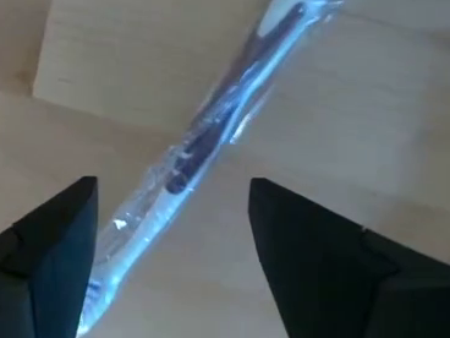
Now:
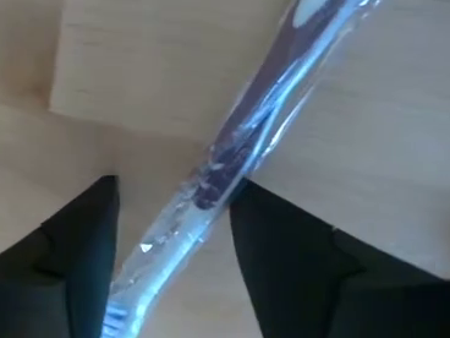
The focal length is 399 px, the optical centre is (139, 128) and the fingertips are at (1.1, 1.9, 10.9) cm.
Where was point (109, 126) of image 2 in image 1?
[86, 114]
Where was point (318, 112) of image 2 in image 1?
[272, 113]
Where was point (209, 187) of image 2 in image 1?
[179, 174]
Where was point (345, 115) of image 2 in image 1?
[297, 117]
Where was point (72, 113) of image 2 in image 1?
[53, 99]
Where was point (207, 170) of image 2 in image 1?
[176, 158]
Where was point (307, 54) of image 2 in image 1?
[267, 60]
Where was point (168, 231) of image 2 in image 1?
[140, 211]
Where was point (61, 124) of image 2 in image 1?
[43, 109]
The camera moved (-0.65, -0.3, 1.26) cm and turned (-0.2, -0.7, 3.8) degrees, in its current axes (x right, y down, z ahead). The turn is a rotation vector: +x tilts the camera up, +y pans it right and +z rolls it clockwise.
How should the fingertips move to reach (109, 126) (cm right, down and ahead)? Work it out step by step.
Same point in image 1: (86, 114)
Lens distortion: small
With the camera's turn undone = (86, 114) rotated by (0.2, 0.7, -3.8) degrees = (90, 116)
Shift in x = 90 - 109 = -19 px
Pixels from centre = 90 - 139 = -49 px
Depth = (focal length * move right - pixels from centre * move ahead) / shift = (399 * (-0.65) - (-49) * 1.26) / (-19) = (-259.35 - (-61.74)) / (-19) = -197.61 / (-19) = 10.4 cm
Right of the camera = (x - centre x) * depth / focal length = (109 - 139) * 10.4 / 399 = -0.8 cm
Down from the camera = (y - centre y) * depth / focal length = (126 - 128) * 10.4 / 399 = -0.1 cm
From the fingertips = (right, down, depth) - fingertips = (-0.8, -0.1, 10.4) - (1.1, 1.9, 10.9) = (-1.9, -2.0, -0.5) cm
Between the fingers? no
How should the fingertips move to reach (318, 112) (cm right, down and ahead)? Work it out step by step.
Same point in image 1: (272, 113)
Lens distortion: small
With the camera's turn undone = (272, 113) rotated by (0.2, 0.7, -3.8) degrees = (276, 103)
Shift in x = 276 - 318 = -42 px
Pixels from centre = 276 - 139 = 137 px
Depth = (focal length * move right - pixels from centre * move ahead) / shift = (399 * (-0.65) - 137 * 1.26) / (-42) = (-259.35 - 172.62) / (-42) = -431.97 / (-42) = 10.3 cm
Right of the camera = (x - centre x) * depth / focal length = (318 - 139) * 10.3 / 399 = 4.6 cm
Down from the camera = (y - centre y) * depth / focal length = (112 - 128) * 10.3 / 399 = -0.4 cm
From the fingertips = (right, down, depth) - fingertips = (4.6, -0.4, 10.3) - (1.1, 1.9, 10.9) = (3.5, -2.3, -0.6) cm
Between the fingers? no
